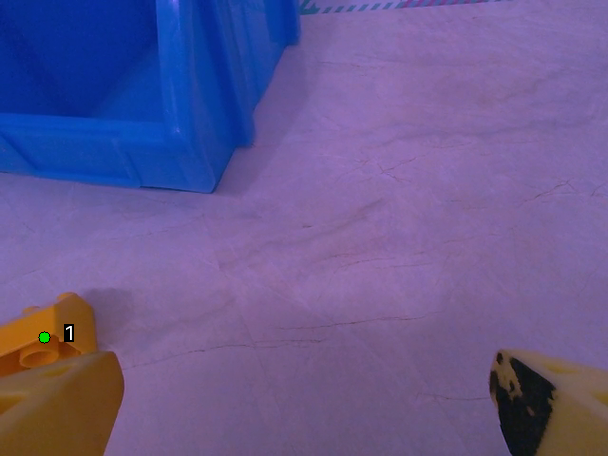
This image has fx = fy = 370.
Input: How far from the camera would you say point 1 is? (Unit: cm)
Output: From the lens, point 1 is about 14.2 centimetres away.
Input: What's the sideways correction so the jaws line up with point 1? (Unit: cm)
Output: In the left-right direction, point 1 is displaced from the claw by 10.0 centimetres to the left.
